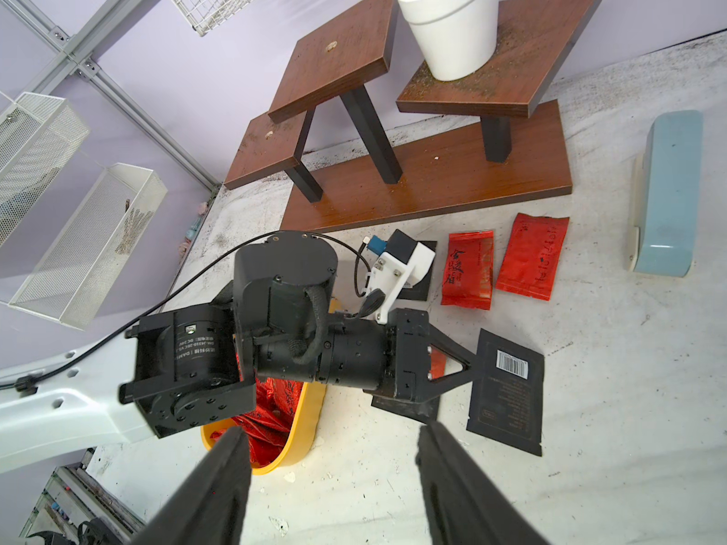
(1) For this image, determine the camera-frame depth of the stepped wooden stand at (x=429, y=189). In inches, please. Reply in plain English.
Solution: Seen from the camera, the stepped wooden stand at (x=429, y=189) lies at a depth of 19.0 inches.
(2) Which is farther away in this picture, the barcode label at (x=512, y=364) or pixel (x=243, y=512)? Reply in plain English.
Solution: Of the barcode label at (x=512, y=364) and pixel (x=243, y=512), the more remote from the camera is the barcode label at (x=512, y=364).
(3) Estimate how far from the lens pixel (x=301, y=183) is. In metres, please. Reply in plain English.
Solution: The depth of pixel (x=301, y=183) is 0.548 metres.
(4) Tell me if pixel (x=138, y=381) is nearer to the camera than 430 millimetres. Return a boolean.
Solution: True
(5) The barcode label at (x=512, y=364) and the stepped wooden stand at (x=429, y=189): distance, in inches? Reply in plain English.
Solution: The straight-line distance between the barcode label at (x=512, y=364) and the stepped wooden stand at (x=429, y=189) is 10.3 inches.
